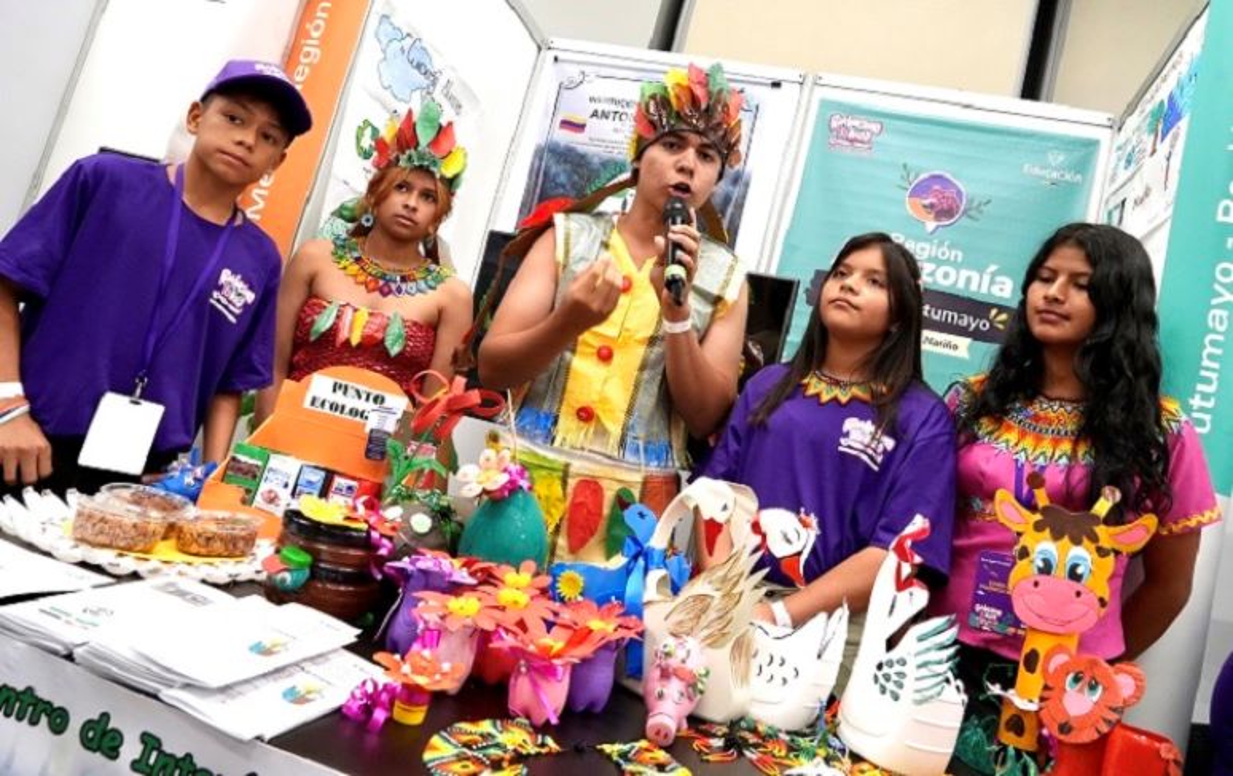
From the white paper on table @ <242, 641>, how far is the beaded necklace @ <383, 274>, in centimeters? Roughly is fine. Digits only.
139

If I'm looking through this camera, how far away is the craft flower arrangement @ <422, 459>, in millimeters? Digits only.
1903

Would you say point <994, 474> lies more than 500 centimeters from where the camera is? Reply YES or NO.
NO

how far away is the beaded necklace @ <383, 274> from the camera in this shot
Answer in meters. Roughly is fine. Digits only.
2.76

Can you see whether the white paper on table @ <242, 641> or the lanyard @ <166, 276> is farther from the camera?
lanyard

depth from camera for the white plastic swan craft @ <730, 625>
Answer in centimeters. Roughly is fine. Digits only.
164

